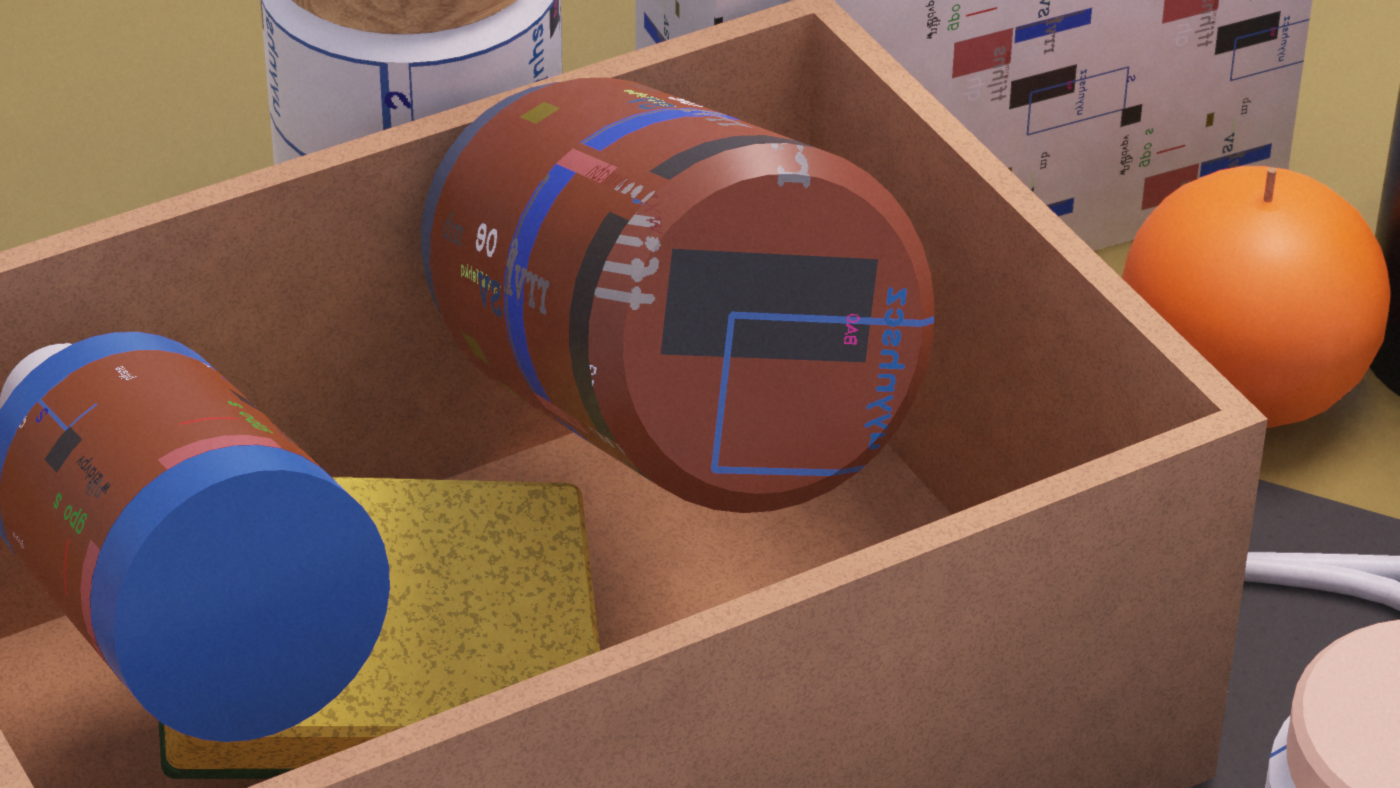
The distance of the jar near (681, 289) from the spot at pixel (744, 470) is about 5 cm.
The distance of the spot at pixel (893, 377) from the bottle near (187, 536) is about 17 cm.
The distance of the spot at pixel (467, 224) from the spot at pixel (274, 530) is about 13 cm.
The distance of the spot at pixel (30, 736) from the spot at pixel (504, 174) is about 19 cm.
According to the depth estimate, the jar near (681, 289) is 80 cm from the camera.
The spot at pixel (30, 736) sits 92 cm from the camera.
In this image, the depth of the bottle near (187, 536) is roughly 76 cm.
